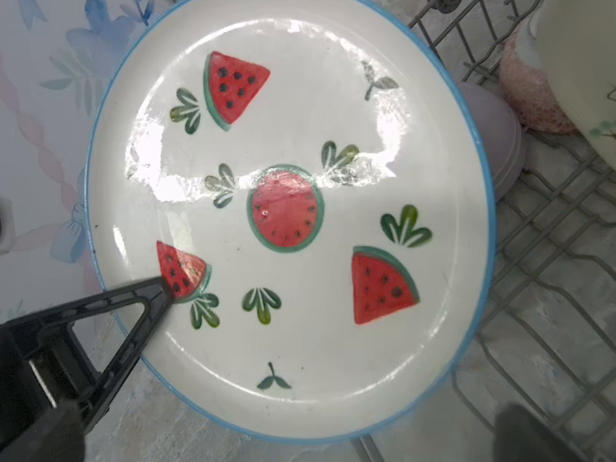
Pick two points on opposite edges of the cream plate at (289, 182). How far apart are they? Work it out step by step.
Physical size ≈ 20.9 cm
Edge pixels: (88, 208), (493, 208)
Size in the image = 493 − 88 = 405 px
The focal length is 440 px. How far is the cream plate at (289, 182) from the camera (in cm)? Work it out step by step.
Distance from the camera = focal length × physical size ÷ size in the image = 440 × 20.9 ÷ 405 = 22.7 cm
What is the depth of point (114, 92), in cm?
23.7
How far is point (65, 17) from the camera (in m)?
0.659
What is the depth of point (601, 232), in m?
0.306
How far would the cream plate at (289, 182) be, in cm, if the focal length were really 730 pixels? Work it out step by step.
Distance from the camera = focal length × physical size ÷ size in the image = 730 × 20.9 ÷ 405 = 37.7 cm
